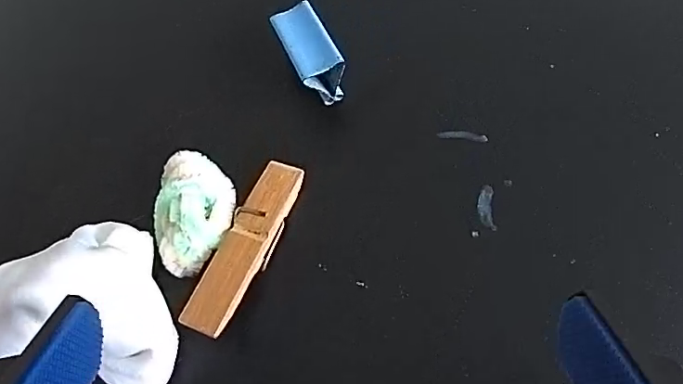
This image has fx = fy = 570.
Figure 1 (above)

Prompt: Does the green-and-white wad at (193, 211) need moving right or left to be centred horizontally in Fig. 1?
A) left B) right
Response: B

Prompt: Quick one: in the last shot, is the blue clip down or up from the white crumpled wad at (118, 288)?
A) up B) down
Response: A

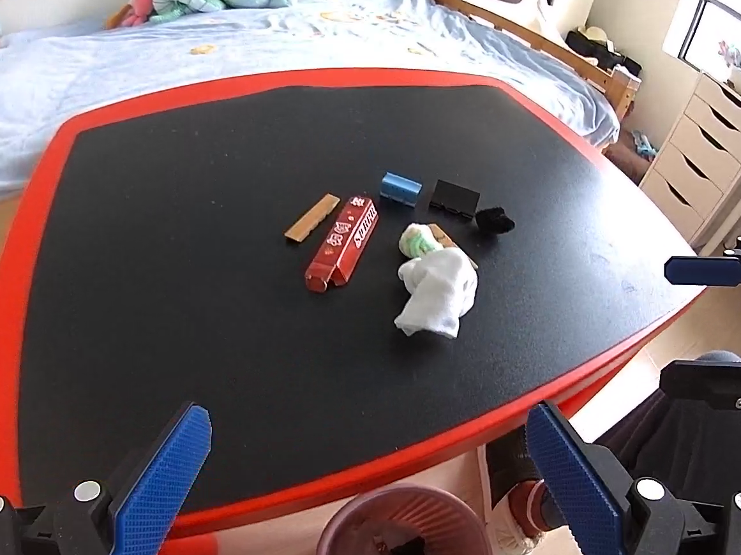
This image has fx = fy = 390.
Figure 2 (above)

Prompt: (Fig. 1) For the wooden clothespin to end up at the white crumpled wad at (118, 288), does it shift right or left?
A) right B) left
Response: B

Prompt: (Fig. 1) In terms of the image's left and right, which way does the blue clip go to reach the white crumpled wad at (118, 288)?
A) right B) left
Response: B

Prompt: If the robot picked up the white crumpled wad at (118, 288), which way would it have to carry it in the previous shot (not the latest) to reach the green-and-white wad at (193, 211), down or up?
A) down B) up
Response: B

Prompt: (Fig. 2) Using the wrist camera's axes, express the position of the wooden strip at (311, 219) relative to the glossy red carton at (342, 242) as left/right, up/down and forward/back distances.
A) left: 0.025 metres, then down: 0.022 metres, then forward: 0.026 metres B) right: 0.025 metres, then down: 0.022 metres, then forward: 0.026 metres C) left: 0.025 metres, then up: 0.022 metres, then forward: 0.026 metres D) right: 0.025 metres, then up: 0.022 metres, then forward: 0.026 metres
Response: C

